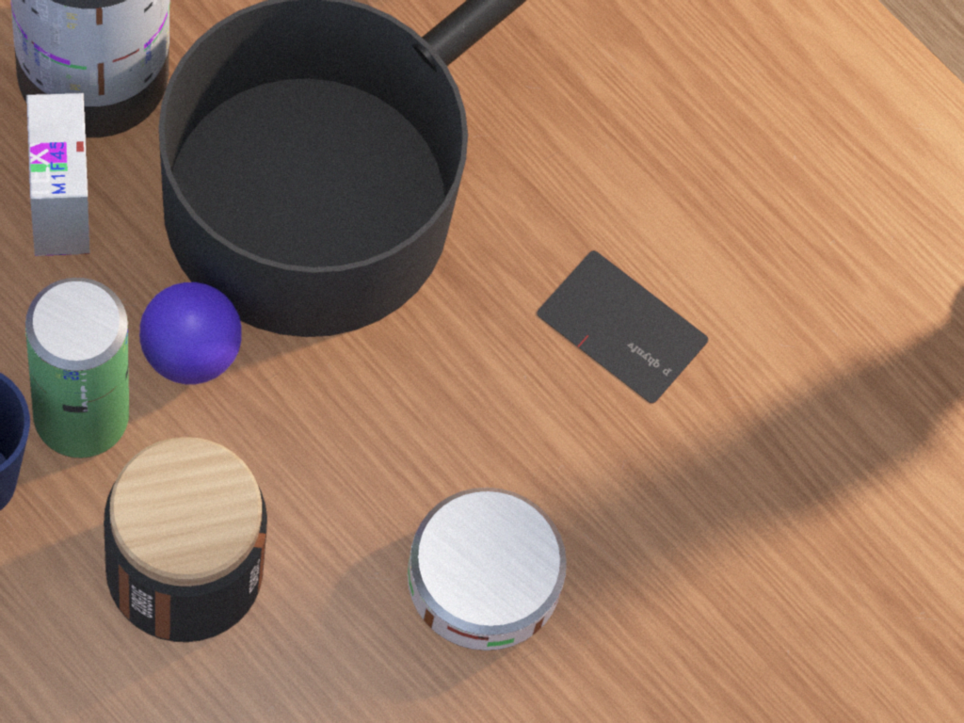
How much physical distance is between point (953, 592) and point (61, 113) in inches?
22.12

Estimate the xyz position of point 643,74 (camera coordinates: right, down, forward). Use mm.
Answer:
(95, -169, 2072)

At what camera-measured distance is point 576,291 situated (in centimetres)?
201.3

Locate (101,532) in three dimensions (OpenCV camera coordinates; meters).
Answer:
(-0.209, 0.094, 1.933)

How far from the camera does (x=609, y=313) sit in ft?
6.59

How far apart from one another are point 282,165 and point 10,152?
15.6cm

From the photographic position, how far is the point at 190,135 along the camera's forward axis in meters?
2.03

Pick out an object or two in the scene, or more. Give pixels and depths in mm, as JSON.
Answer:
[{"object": "jar", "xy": [184, 539], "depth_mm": 1827}, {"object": "pot", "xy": [316, 158], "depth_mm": 2028}]

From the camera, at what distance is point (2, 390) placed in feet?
6.17

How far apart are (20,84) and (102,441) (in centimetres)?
23.1

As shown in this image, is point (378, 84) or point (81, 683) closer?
point (81, 683)

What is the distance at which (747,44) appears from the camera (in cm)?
208.5

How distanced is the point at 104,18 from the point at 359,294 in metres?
0.20

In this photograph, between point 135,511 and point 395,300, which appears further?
point 395,300

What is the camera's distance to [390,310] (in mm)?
1992

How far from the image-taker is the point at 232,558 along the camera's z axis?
5.989ft

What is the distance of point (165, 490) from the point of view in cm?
183.7

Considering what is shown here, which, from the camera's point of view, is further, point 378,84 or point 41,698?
point 378,84
